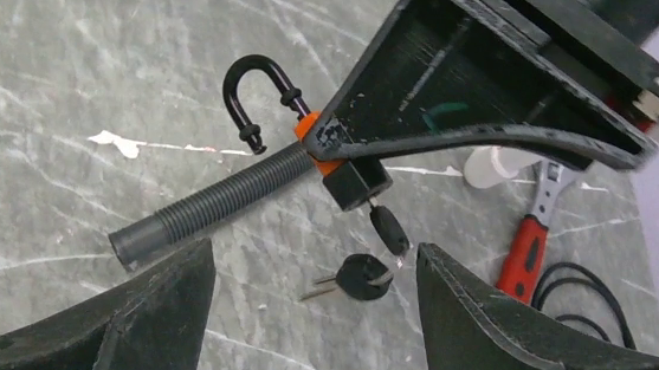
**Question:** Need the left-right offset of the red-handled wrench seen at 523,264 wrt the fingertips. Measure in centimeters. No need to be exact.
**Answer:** right 19 centimeters

